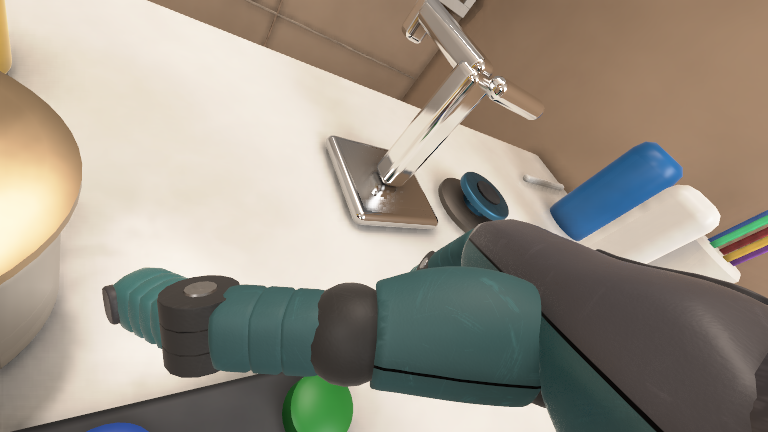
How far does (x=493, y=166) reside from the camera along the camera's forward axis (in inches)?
28.46

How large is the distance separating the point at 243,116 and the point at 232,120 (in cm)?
1.7

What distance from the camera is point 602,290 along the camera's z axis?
6.3 centimetres

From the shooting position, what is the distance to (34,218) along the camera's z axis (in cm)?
11.6

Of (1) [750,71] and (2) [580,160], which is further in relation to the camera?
(2) [580,160]

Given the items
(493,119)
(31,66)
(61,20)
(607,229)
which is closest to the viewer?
(31,66)

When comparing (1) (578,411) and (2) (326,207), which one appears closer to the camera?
(1) (578,411)

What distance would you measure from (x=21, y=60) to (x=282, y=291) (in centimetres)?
33.9

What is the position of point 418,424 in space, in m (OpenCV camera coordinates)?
(0.027, 0.162, 0.260)

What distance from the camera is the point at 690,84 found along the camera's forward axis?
2.468 feet

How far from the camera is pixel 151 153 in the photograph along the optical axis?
27.1 centimetres

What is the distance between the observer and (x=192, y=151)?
29.5cm

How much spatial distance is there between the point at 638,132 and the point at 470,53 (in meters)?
0.741

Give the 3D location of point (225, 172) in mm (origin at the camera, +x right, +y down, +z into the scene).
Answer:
(-143, -39, 302)

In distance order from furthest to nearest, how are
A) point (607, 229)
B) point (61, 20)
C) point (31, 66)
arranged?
point (607, 229)
point (61, 20)
point (31, 66)

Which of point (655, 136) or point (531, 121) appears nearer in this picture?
point (655, 136)

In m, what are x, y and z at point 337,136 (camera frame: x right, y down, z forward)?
(-0.057, -0.097, 0.411)

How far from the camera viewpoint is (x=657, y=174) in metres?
0.610

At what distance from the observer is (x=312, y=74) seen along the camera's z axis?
20.02 inches

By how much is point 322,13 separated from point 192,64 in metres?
0.865

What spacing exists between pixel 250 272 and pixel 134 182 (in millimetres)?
107

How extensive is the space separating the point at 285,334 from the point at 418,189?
0.384m

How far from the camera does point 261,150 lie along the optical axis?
1.134 ft
